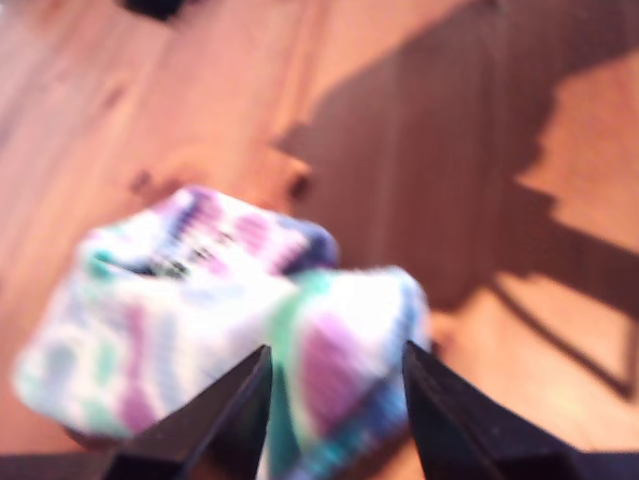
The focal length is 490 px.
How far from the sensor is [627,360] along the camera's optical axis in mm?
133

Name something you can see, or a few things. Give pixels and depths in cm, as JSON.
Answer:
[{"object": "sock", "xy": [238, 310], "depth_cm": 14.2}]

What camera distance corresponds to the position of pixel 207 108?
294 millimetres

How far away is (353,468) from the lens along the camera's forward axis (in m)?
0.150

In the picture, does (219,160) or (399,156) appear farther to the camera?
(219,160)

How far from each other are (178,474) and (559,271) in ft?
0.424

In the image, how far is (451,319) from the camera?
0.161 m

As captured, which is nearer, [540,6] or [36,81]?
[540,6]

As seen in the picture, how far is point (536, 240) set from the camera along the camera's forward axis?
0.162 metres

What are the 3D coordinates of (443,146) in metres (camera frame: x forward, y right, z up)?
(0.200, 0.051, 0.038)

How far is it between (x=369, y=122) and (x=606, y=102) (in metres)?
0.094

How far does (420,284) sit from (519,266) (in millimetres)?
33

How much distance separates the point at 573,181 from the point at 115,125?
0.283 metres

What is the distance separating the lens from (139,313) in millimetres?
169

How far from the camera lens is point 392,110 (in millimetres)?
224

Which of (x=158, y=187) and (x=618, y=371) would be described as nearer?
(x=618, y=371)

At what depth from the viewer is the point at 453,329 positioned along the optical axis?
0.521ft

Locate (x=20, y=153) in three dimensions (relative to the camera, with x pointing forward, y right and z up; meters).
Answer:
(0.374, -0.225, 0.065)
